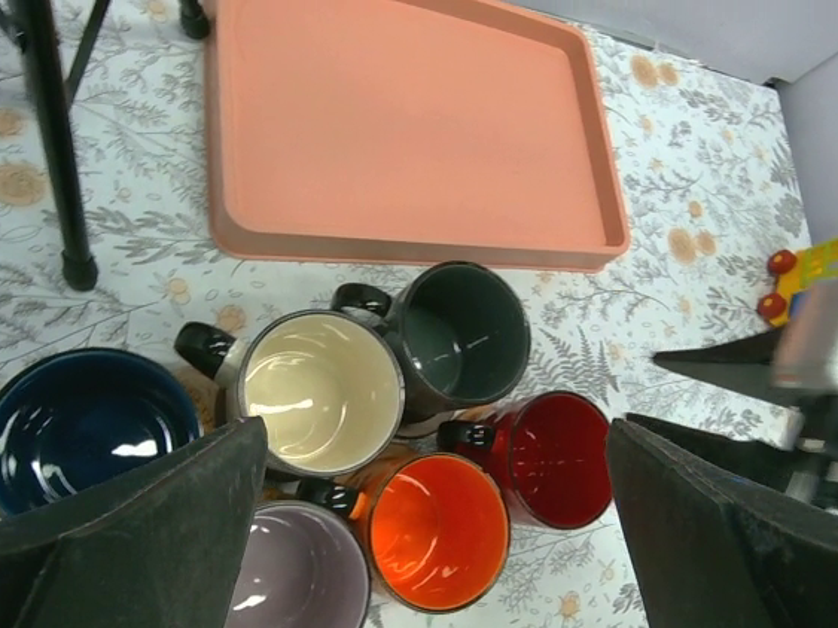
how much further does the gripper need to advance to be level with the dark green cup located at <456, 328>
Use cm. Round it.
21

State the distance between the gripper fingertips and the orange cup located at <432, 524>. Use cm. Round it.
27

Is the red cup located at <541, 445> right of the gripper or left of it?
right

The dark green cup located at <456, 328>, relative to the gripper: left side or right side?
right

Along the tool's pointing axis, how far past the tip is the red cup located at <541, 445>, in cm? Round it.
14

